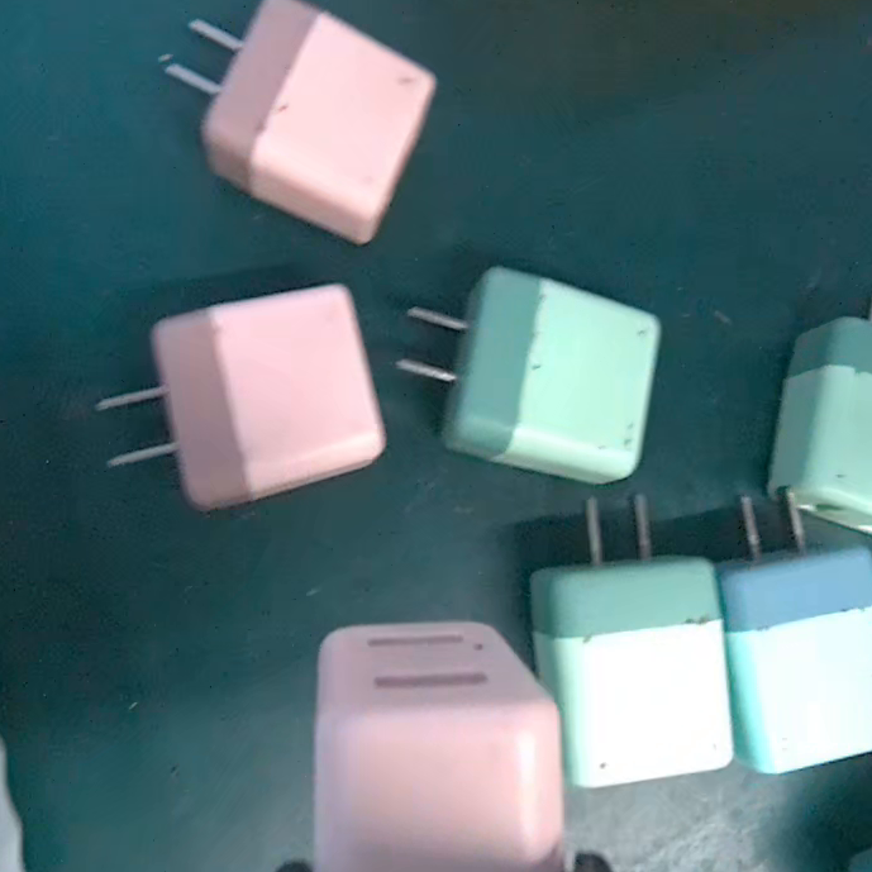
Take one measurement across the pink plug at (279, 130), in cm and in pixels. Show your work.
Real size ~ 4.4 cm
Opposite edges: (248, 193), (336, 18)
Size in the image = sqrt((336 - 248)**2 + (193 - 18)**2) = 196 px
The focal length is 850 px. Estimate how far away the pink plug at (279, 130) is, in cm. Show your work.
Depth = focal length * real size / size in the image = 850 * 4.4 / 196 = 19.1 cm
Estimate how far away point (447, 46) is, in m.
0.23
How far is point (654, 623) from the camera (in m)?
0.19
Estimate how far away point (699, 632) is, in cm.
19.4
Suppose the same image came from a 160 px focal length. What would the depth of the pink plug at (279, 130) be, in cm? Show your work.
Depth = focal length * real size / size in the image = 160 * 4.4 / 196 = 3.6 cm
